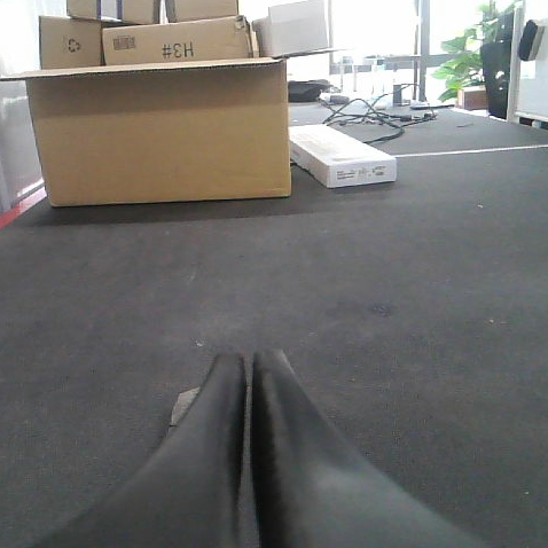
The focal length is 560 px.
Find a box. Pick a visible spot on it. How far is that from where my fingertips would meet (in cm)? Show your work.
Where the fingertips would meet: at (247, 391), depth ≈ 12.0 cm
Box: at (174, 130), depth ≈ 100.8 cm
Forward = object depth − fingertip depth = 100.8 − 12.0 = 88.8 cm
Right of the fingertips ≈ -12.8 cm
Down from the fingertips ≈ -24.4 cm
Total distance = √(forward² + right² + down²) = √(88.8² + (-12.8)² + (-24.4)²) = 93.0 cm
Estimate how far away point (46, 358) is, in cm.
52.9
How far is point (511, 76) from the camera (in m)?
1.781
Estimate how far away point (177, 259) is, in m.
0.761
